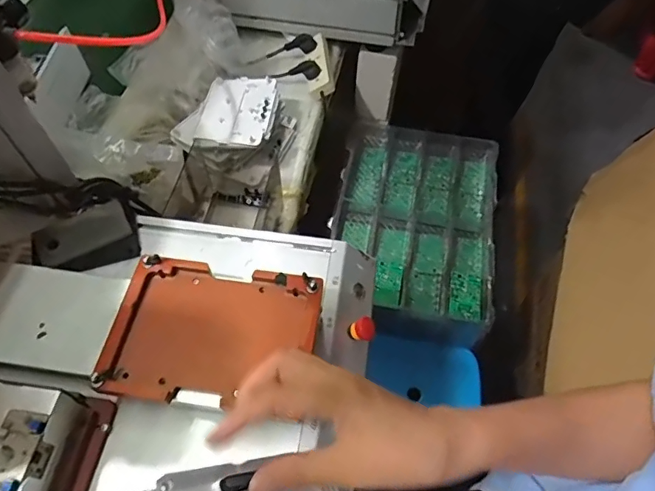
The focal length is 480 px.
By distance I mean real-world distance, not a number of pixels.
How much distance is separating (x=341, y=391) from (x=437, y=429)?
0.07m

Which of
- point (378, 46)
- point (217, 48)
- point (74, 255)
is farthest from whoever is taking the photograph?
point (378, 46)

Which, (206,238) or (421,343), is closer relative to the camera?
(206,238)

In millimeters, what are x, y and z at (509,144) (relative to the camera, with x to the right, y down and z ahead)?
(649, -361, 1710)

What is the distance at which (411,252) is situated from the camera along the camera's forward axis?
103.5cm

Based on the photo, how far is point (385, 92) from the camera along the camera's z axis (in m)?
1.16

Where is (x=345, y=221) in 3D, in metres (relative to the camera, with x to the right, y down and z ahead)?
(0.040, -0.054, 1.066)

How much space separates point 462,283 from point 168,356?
0.64m

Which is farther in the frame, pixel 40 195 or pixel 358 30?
pixel 358 30

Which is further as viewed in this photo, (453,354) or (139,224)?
(453,354)

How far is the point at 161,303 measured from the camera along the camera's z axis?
0.55 metres

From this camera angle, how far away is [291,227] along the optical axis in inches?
33.11

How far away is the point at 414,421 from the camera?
0.30 m

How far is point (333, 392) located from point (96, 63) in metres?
0.95

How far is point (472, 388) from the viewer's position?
994mm

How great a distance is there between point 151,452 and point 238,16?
88.4 centimetres

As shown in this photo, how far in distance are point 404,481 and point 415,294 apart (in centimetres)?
69.8

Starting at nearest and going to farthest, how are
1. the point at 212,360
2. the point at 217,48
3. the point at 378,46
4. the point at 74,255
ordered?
the point at 212,360 < the point at 74,255 < the point at 217,48 < the point at 378,46

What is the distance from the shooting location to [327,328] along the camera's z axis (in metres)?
0.59

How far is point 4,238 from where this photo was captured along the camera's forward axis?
65.7 centimetres

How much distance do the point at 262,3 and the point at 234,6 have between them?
0.06 meters

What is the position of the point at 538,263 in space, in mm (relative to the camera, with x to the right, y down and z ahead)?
(774, 65, 1758)

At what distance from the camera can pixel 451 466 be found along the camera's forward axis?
0.987 ft
